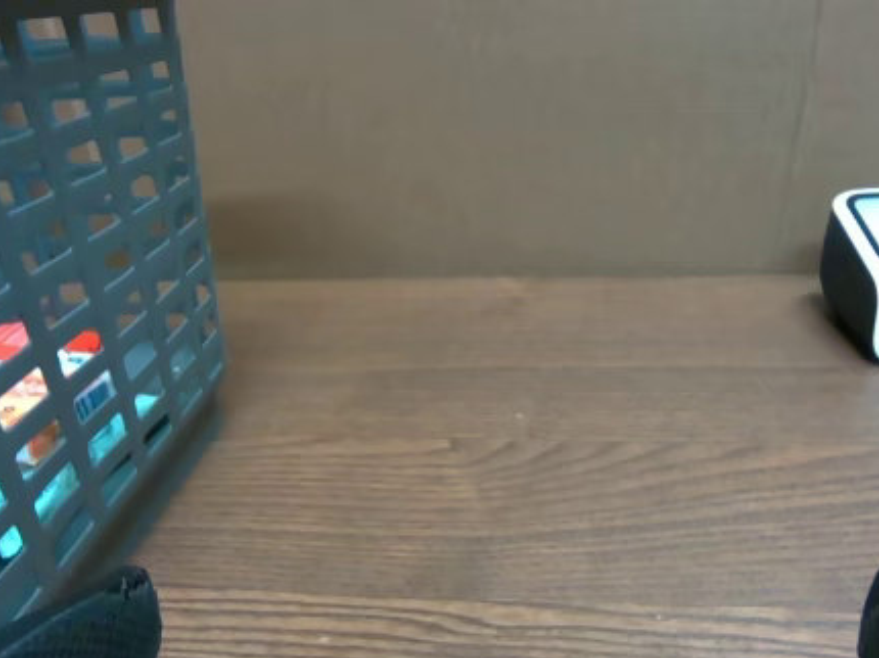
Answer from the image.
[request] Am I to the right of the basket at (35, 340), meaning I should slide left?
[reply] yes
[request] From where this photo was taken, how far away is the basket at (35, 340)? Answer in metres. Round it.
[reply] Maybe 0.26 m.
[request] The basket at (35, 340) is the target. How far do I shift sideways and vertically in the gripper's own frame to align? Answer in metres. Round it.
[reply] Move 0.18 m left and 0.03 m down.
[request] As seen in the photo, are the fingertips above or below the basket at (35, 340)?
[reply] The fingertips appear below the basket at (35, 340) in the photo.
